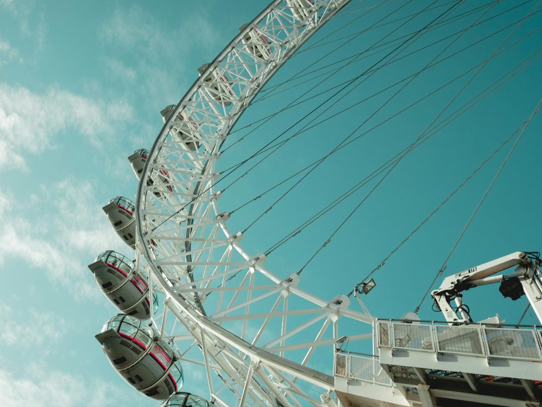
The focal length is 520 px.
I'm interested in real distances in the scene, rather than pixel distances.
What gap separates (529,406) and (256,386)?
461 inches

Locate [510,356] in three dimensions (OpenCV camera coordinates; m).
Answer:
(5.74, 3.68, 13.04)

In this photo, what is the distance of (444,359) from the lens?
1370 cm

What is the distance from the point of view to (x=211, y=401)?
71.0 feet

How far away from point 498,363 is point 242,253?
16.2 meters

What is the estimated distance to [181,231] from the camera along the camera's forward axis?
32359mm

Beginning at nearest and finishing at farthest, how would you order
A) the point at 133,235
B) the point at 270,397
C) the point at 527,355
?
the point at 527,355
the point at 270,397
the point at 133,235

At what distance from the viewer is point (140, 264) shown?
30.1 metres

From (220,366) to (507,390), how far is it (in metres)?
11.3

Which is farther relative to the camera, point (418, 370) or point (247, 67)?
point (247, 67)

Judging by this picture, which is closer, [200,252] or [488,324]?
[488,324]

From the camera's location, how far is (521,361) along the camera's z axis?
1290 cm

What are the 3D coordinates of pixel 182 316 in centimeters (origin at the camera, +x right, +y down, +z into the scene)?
(-385, 489, 2240)

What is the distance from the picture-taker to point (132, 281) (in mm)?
29529

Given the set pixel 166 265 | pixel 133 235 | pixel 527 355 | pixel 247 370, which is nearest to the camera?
pixel 527 355

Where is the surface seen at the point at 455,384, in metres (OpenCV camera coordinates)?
(4.87, 4.80, 14.24)

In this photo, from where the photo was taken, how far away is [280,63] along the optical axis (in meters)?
33.9

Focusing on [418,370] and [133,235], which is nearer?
[418,370]

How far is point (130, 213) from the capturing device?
33.1 metres

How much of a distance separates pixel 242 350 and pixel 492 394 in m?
7.99

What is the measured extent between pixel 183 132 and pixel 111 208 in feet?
22.1

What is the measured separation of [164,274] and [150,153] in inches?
334

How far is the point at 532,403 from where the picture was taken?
13.3m
